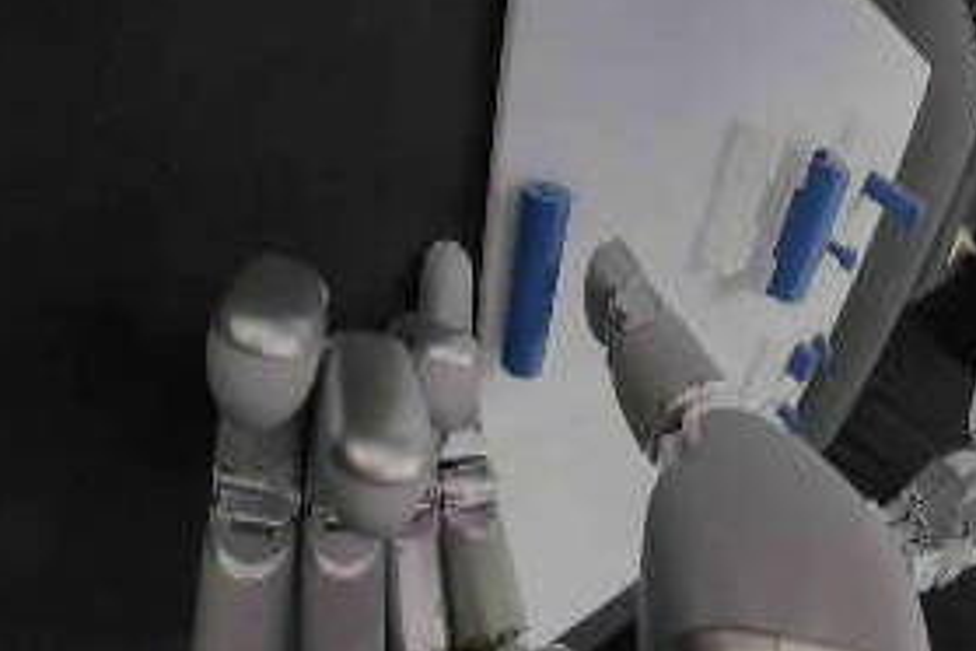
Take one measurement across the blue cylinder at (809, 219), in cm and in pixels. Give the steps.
Physical size ≈ 6.2 cm
Edge pixels: (779, 300), (834, 156)
Apparent size = √((834 − 779)² + (300 − 156)²) = 154 px
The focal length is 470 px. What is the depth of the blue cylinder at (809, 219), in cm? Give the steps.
Distance from the camera = focal length × physical size / apparent size = 470 × 6.2 / 154 = 18.9 cm
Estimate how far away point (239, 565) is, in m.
0.07
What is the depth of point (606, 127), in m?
0.14
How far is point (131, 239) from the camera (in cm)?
8.2
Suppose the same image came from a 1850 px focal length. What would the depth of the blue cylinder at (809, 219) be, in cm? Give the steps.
Distance from the camera = focal length × physical size / apparent size = 1850 × 6.2 / 154 = 74.5 cm
